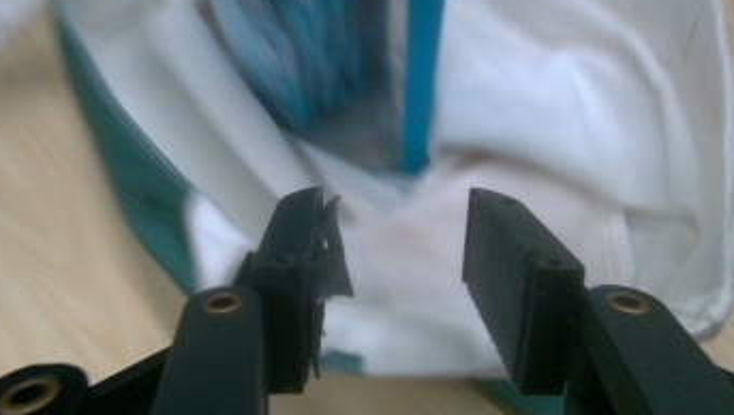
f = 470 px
### Tell me how far into the scene the surface at [422, 157] sits, measured from the camera. Reply in plain English.
From the lens, the surface at [422, 157] is about 201 millimetres away.

### Is the surface at [683, 176] at less than 100 millimetres from the camera?
No

### How far does the surface at [640, 84] sit from the surface at [204, 334]? Reply in plain English.
The 3D distance between the surface at [204, 334] and the surface at [640, 84] comes to 247 millimetres.

### How far does the camera sit from the surface at [655, 125]? Reply in plain English.
The surface at [655, 125] appears at a camera distance of 221 millimetres.

